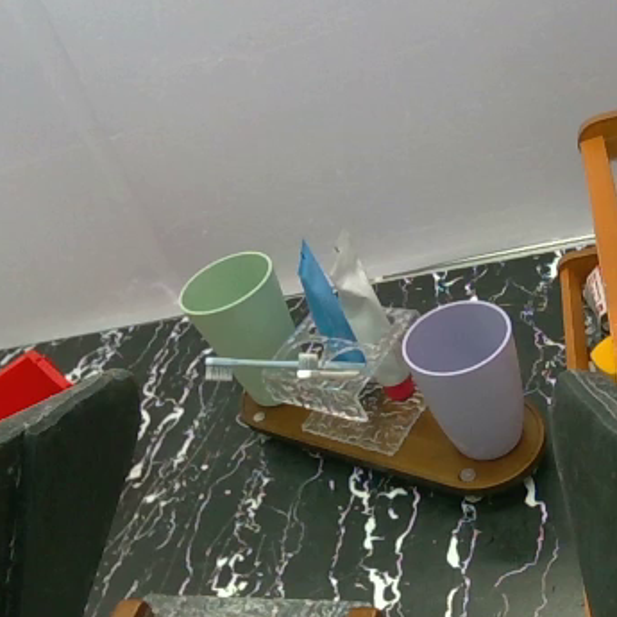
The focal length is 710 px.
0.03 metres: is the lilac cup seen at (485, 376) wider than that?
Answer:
Yes
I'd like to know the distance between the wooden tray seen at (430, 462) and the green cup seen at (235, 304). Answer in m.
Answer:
Somewhere around 0.202 metres.
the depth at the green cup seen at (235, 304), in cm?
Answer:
I'd estimate 57.9 centimetres.
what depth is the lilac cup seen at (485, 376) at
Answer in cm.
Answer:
Estimated at 46.9 centimetres.
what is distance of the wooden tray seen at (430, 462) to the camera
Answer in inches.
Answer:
21.6 inches.
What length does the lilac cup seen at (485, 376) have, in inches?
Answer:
4.6 inches.
